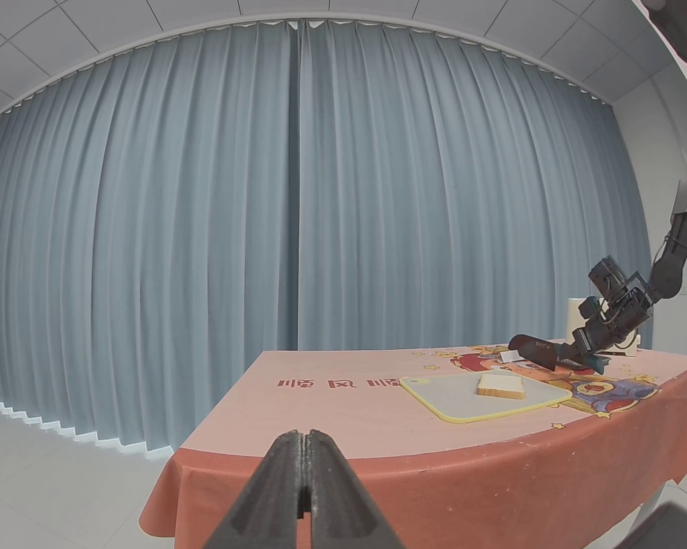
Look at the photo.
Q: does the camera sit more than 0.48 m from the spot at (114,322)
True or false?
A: True.
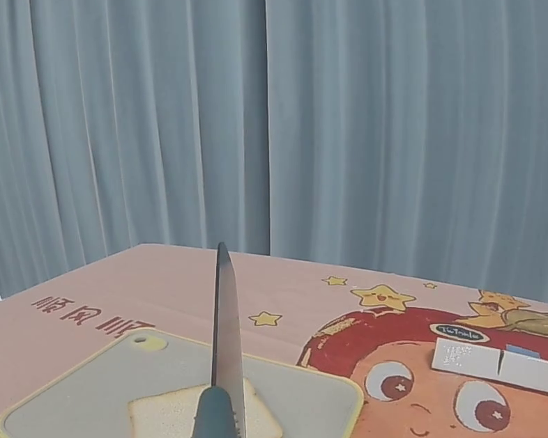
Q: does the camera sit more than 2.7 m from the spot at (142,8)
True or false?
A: False.
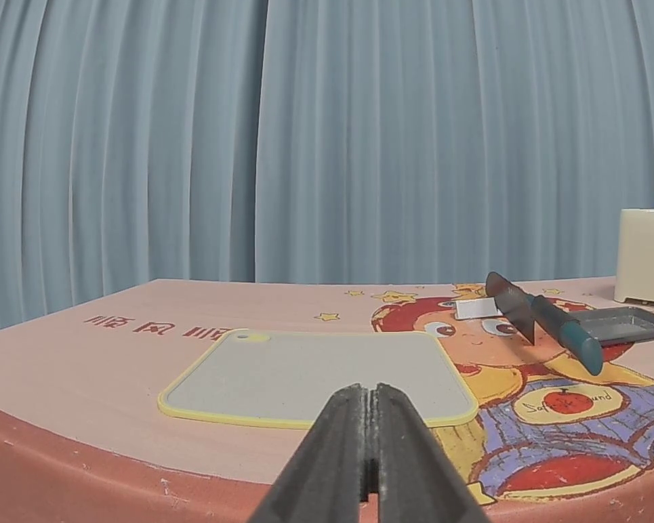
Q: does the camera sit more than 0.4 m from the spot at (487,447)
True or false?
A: False.
